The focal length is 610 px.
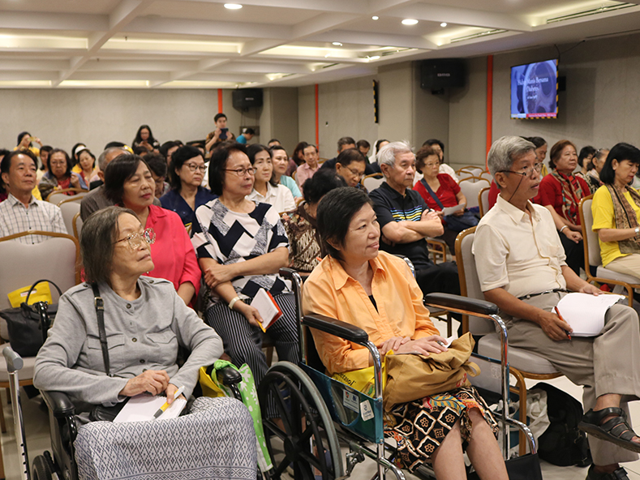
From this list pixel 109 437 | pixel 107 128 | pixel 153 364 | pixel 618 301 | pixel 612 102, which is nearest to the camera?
pixel 109 437

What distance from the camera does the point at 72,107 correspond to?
1523 cm

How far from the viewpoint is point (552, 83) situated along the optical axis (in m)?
8.84

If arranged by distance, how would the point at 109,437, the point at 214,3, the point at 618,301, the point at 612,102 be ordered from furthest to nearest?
the point at 612,102 > the point at 214,3 > the point at 618,301 > the point at 109,437

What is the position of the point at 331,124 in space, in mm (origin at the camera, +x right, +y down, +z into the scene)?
(282, -2842, 15124)

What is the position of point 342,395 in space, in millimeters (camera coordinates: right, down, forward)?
(76, 520, 2056)

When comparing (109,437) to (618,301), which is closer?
(109,437)

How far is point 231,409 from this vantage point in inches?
68.3

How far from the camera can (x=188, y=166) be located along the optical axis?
3.92 metres

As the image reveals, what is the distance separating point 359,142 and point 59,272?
6.34 meters

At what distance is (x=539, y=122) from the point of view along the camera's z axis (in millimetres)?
9441

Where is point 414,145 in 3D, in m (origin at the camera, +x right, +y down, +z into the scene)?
(1.70, -1.71, 11.07)

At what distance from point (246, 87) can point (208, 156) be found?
731cm

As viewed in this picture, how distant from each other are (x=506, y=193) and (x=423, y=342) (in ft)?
3.24

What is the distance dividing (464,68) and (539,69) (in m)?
2.08

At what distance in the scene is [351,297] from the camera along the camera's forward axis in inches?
85.9

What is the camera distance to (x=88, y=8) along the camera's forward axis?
22.7 feet

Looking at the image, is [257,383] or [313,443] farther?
[257,383]

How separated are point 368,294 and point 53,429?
112 cm

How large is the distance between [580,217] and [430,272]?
1.42 m

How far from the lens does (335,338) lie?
208 centimetres

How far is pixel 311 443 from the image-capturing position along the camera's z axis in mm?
2153

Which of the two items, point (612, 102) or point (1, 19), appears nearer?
point (1, 19)
